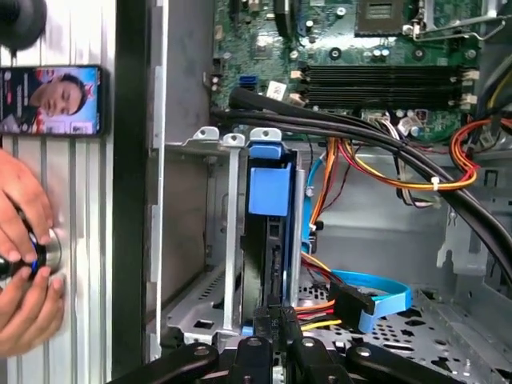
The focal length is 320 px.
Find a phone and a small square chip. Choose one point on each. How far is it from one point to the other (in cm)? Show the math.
Phone: at (58, 100), depth ≈ 35.6 cm
Small square chip: at (379, 18), depth ≈ 28.9 cm
Difference across the image ≈ 34.4 cm
Depth difference = 35.6 − 28.9 = 6.7 cm
Straight-line distance = √(difference across the image² + depth difference²) = √(34.4² + 6.7²) = 35.0 cm
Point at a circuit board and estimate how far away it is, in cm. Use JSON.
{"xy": [250, 46], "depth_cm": 31.1}
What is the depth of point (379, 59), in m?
0.293
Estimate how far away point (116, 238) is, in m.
0.175
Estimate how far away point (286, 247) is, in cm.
18.4
